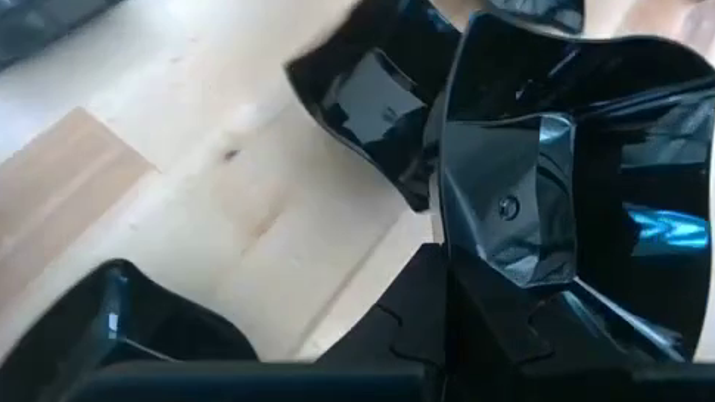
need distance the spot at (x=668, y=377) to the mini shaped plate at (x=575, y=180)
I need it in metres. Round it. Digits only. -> 0.12
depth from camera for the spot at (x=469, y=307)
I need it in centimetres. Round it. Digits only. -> 8
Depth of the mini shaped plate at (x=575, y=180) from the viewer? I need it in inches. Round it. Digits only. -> 6
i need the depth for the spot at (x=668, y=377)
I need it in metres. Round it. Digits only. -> 0.03
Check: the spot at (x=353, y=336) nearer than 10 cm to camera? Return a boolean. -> true
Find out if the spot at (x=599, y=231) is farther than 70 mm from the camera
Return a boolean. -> true
